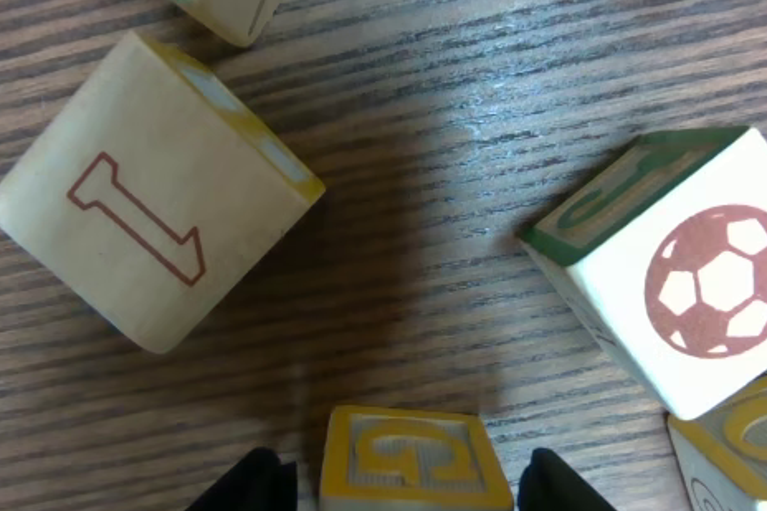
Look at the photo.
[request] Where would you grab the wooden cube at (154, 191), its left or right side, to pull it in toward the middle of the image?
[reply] right
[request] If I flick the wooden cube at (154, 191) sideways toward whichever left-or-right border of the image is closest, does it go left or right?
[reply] left
